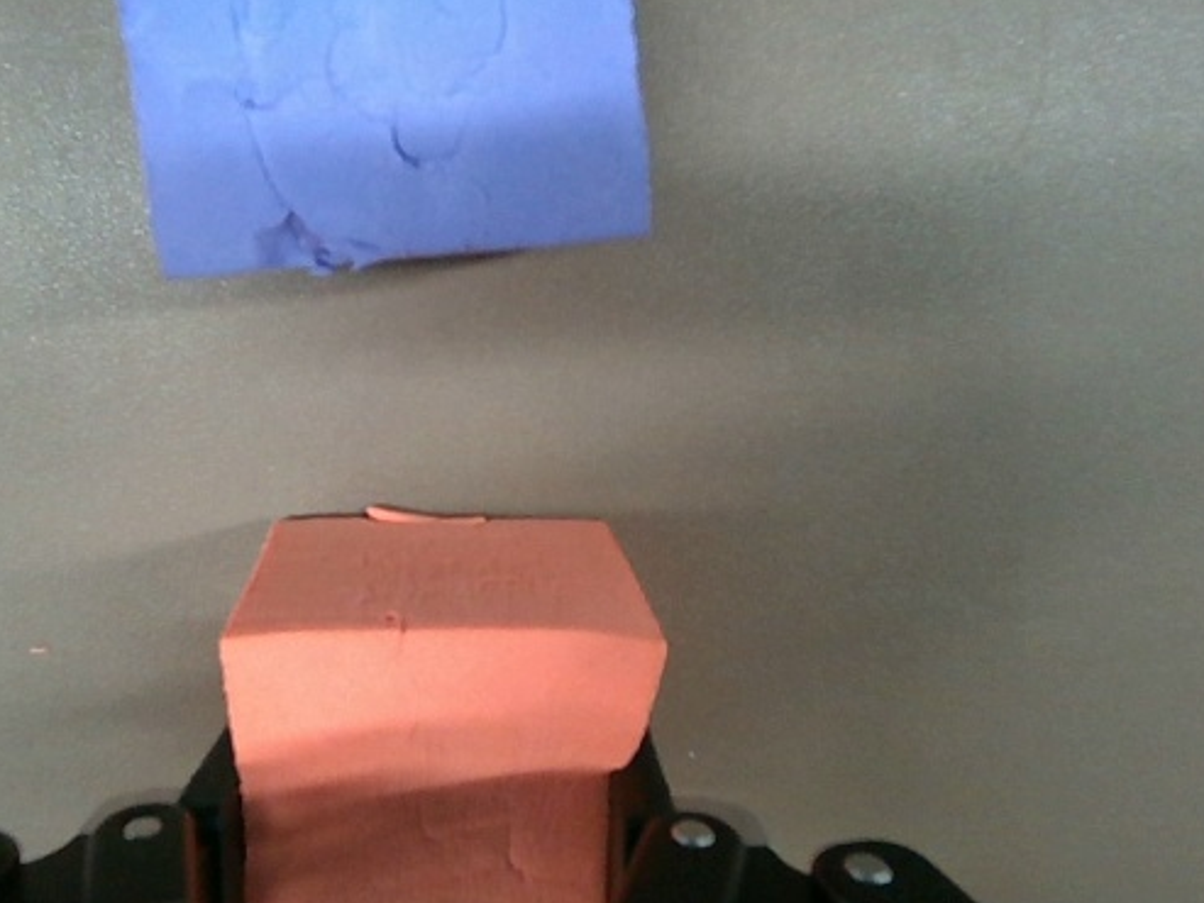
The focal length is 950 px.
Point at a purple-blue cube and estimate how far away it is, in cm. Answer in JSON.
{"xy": [377, 40], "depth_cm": 11.3}
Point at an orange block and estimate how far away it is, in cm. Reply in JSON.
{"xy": [443, 672], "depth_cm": 12.9}
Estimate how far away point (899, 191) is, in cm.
17.7
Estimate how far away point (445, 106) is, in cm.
11.5
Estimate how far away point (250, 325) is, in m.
0.176
